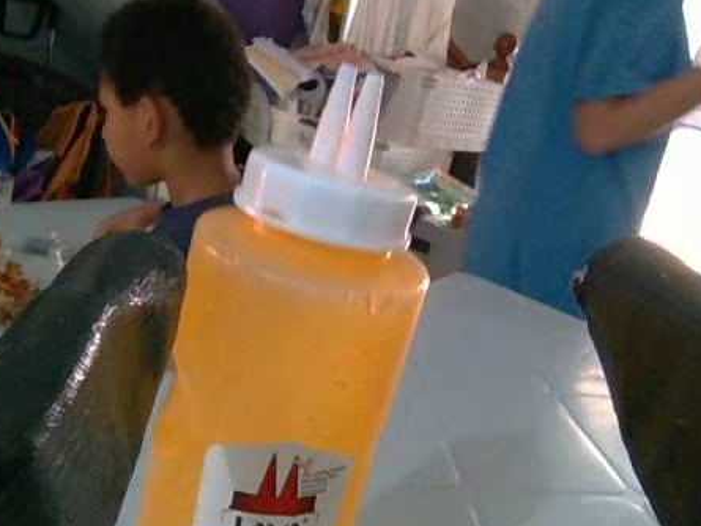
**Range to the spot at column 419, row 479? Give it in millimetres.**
I'd estimate 343 mm.

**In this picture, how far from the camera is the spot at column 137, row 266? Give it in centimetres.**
Its depth is about 8.2 cm.

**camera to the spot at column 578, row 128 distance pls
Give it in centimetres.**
Maybe 98.5 cm.

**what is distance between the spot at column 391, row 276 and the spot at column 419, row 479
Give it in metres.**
0.227 m or so.

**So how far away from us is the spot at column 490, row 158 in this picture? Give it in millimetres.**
It's roughly 1097 mm from the lens.

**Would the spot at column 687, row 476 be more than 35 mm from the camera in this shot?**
Yes

